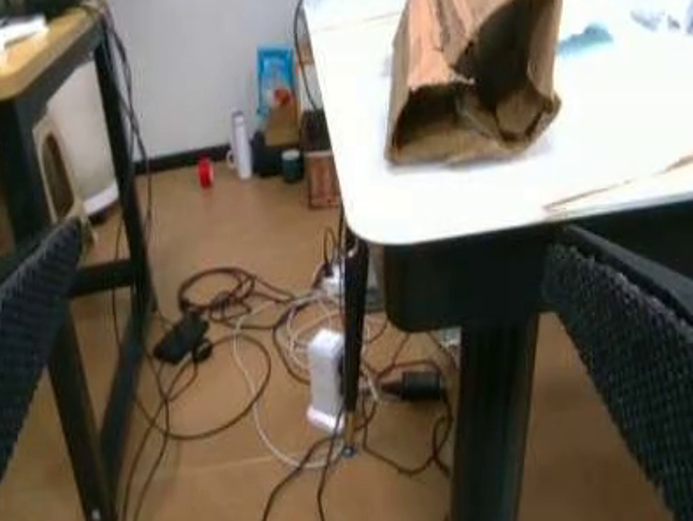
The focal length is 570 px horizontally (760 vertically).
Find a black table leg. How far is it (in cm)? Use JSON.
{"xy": [495, 388], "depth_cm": 35.2}
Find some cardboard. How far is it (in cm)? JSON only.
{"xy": [475, 97], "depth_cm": 31.4}
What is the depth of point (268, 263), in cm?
193.3
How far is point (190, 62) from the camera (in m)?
2.571
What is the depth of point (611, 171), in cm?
26.5
